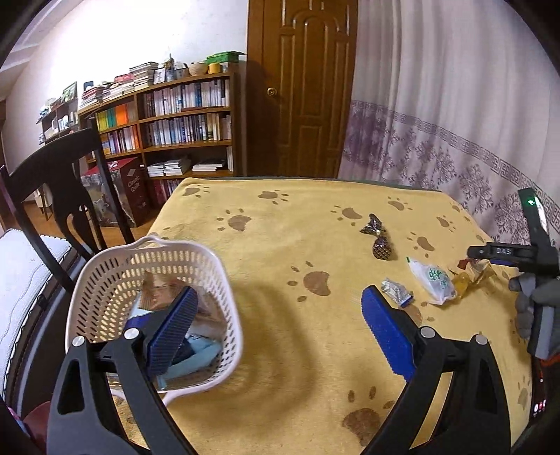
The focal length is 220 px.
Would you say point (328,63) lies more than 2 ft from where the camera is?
Yes

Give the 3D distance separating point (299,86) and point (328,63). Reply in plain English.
About 1.0 ft apart.

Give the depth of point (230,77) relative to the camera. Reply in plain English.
About 3.8 ft from the camera.

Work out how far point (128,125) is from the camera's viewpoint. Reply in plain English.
Approximately 4.3 ft.

